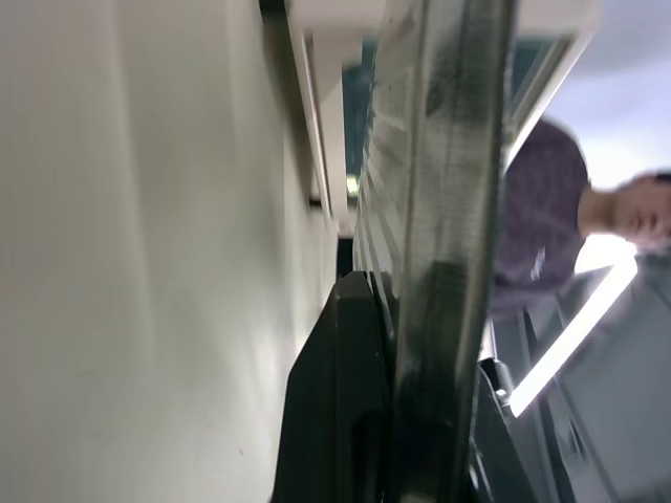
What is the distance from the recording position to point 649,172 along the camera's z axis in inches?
36.07

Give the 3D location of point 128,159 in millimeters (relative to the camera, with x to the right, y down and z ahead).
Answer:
(-54, -24, 107)

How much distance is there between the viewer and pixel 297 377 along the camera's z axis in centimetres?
6.4

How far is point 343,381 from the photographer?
6.1 centimetres

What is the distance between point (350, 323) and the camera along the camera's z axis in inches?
2.73

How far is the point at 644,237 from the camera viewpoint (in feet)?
2.998

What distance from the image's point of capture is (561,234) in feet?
3.092

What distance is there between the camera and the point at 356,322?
0.069m

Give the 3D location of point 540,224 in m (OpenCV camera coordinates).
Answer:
(0.465, -0.065, 0.934)

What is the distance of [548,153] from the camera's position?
2.986 feet

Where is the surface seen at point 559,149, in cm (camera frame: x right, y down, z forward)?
(49.8, -23.2, 91.2)

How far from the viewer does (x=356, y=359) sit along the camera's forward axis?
0.063 m

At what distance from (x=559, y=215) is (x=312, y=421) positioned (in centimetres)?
101.8

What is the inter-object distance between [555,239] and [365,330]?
1.010 m
